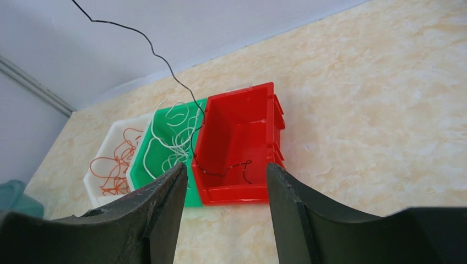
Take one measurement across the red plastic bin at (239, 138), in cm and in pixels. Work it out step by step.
Physical size ~ 18.2 cm
Edge pixels: (236, 90), (240, 204)
Apparent size = sqrt((240 - 236)**2 + (204 - 90)**2) = 114 px
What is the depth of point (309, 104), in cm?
42.2
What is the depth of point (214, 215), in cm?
37.1
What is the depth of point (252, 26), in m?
0.618
